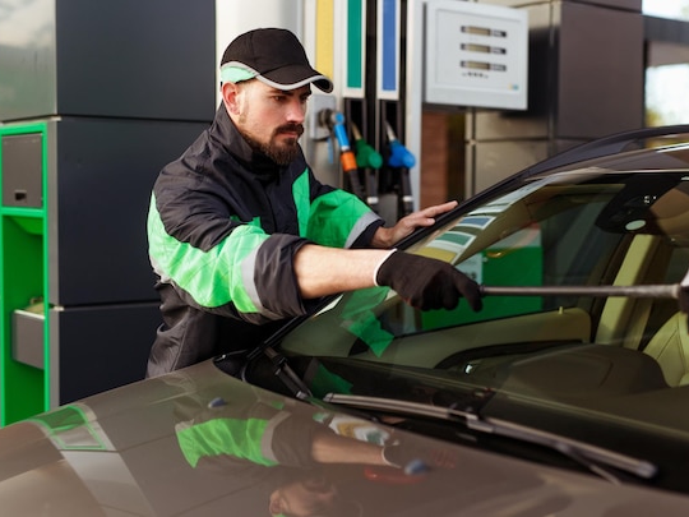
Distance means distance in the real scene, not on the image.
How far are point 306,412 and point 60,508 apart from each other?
0.50 metres

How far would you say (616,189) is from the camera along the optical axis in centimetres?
252

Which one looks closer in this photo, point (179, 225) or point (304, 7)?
point (179, 225)

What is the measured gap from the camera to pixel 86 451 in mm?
2012

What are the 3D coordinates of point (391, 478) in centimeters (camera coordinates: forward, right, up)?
(168, 7, -34)

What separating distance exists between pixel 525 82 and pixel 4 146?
10.3ft

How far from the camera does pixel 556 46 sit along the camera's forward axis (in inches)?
289

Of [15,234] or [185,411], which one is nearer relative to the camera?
[185,411]

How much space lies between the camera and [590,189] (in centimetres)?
256

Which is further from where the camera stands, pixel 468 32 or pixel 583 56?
pixel 583 56

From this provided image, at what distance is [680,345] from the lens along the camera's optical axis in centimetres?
230

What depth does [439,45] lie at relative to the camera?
18.9 feet

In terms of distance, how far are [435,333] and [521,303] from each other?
286 mm

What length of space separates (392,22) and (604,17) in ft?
9.92

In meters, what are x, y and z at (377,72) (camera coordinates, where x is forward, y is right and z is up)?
(5.16, 0.15, 0.88)

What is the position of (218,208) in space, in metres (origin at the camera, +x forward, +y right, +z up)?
(2.68, -0.31, 0.12)

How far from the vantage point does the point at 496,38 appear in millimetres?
6281

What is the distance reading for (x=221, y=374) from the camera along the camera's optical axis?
242 centimetres

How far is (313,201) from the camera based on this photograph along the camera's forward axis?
327 centimetres

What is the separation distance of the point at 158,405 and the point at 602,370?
897 millimetres

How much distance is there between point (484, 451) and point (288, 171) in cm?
148

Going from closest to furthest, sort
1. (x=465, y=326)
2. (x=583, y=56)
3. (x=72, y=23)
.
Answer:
(x=465, y=326), (x=72, y=23), (x=583, y=56)

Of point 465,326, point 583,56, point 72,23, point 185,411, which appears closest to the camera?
point 185,411
